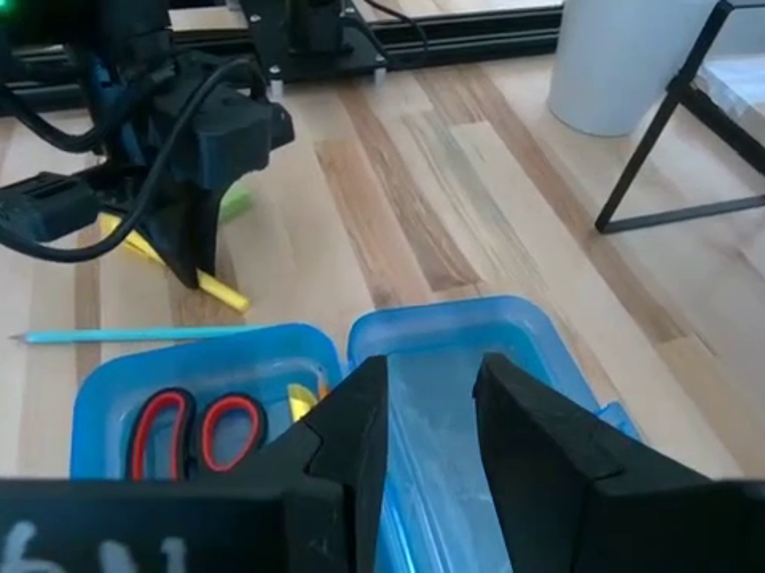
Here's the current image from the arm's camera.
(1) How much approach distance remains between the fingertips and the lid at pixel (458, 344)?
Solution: 0.212 m from the fingertips.
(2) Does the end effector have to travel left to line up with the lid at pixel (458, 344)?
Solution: No.
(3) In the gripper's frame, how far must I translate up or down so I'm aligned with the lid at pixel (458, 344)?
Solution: Shift 0.099 m down.
